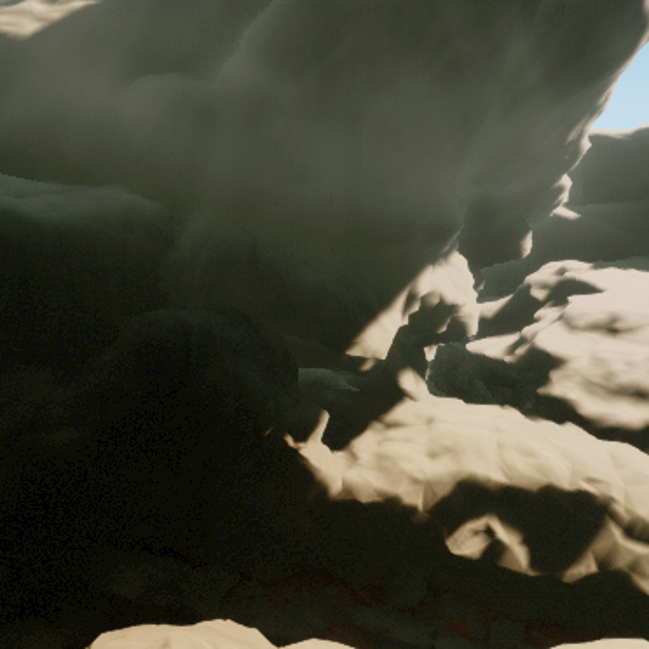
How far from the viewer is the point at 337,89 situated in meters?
26.2

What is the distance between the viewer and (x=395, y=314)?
75.7 feet

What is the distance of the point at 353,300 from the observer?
74.1 feet

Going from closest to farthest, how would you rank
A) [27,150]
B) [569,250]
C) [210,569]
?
[210,569] < [27,150] < [569,250]

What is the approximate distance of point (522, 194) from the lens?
38.8m

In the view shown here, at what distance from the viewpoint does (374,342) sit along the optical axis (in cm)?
2170

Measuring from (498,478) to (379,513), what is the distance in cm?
465

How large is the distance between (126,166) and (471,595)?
86.4 ft

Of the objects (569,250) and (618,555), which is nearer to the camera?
(618,555)

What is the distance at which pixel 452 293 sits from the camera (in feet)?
87.3

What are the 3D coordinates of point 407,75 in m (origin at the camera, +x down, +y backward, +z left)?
(-11.02, -25.50, -3.56)

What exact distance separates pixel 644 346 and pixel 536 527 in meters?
12.3

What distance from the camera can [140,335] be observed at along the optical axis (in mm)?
18468

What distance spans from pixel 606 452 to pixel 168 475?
16856 mm

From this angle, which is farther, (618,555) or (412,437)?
(412,437)

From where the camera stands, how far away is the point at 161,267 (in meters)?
24.1

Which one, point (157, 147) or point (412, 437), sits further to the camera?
point (157, 147)

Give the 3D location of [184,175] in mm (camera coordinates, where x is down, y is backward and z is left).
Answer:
(-7572, -28068, 7228)

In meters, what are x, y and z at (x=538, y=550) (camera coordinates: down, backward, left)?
(7.95, -20.12, -7.41)

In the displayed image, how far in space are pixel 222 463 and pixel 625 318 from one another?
2209 centimetres

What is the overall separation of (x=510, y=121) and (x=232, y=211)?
16.4m

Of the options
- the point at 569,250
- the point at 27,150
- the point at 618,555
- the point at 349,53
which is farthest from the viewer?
the point at 569,250

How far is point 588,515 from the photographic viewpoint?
20652 mm
